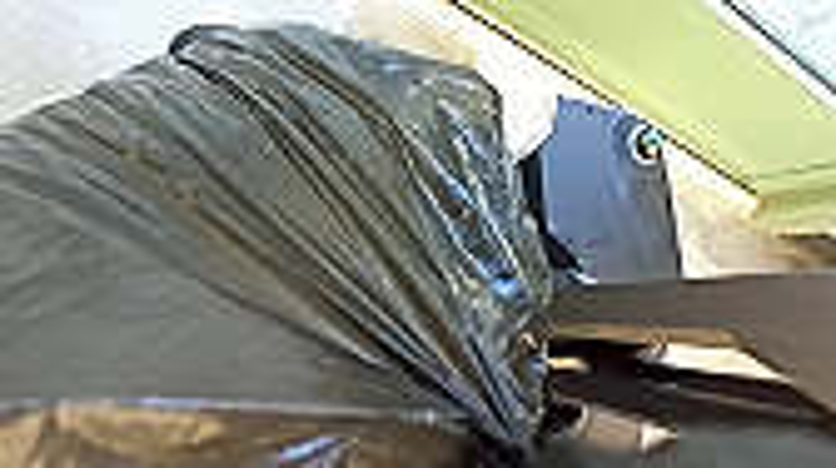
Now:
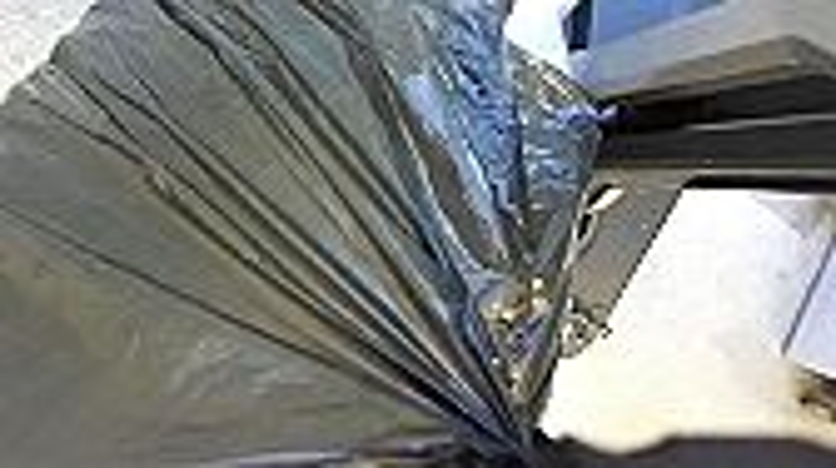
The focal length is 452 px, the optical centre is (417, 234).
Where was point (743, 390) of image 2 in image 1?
out of view
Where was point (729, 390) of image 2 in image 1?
out of view
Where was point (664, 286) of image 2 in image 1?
hidden
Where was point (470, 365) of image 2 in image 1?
moved
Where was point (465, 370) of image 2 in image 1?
moved
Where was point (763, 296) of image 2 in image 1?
hidden
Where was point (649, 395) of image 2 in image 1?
out of view
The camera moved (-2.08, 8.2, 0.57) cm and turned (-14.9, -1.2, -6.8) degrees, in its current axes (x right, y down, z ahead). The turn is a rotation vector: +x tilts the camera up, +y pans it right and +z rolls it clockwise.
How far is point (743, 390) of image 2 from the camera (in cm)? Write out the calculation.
In image 1: out of view, so can't triangulate
Estimated depth ≈ 128.5 cm
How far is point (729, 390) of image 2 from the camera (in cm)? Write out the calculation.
In image 1: out of view, so can't triangulate
Estimated depth ≈ 126.0 cm
